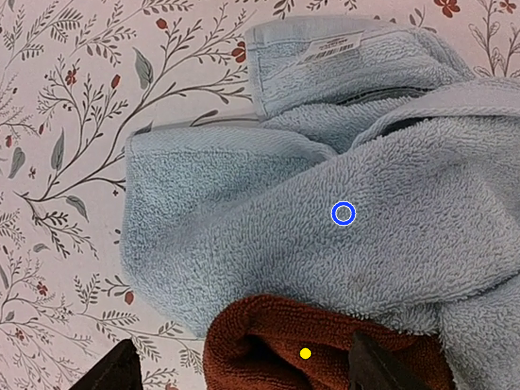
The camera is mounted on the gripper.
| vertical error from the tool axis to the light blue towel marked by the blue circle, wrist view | Up by 3.5 centimeters |
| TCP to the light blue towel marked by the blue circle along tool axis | 3.1 centimeters |
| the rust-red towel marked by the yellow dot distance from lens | 9.5 centimeters |
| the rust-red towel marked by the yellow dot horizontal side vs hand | Right |
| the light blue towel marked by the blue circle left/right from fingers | Right by 3.4 centimeters |
